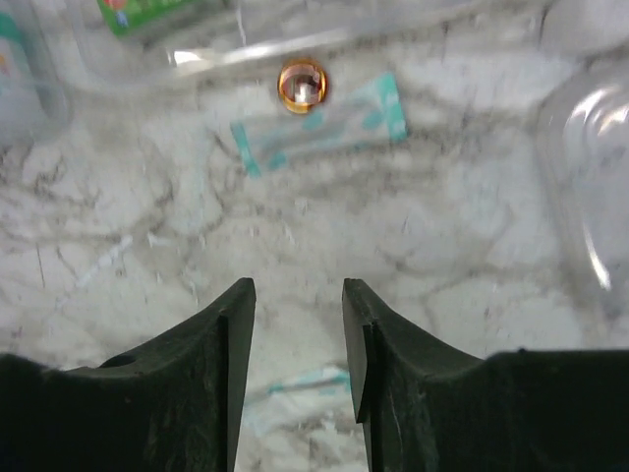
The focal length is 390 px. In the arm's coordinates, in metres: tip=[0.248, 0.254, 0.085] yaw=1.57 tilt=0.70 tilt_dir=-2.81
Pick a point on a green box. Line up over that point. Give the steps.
Green box: at (128, 20)
Going straight down, the gripper lands at: (335, 242)
Error right in the image ≈ -0.098 m
Error up in the image ≈ 0.113 m
Image right, in the arm's axes = (cos(yaw), sin(yaw)) = (cos(1.57), sin(1.57)) = (0.001, 1.000)
Image up, in the arm's axes = (-sin(yaw), cos(yaw)) = (-1.000, 0.001)
Move = error right * image right + error up * image up = -0.098 * (0.001, 1.000) + 0.113 * (-1.000, 0.001) = (-0.113, -0.098) m
New position = tip + move = (0.248, 0.254) + (-0.113, -0.098) = (0.135, 0.156) m
Distance to move = sqrt((-0.113)^2 + (-0.098)^2) = 0.150 m
Already lined up (within 0.02 m)? 0.150 >= 0.02, so no
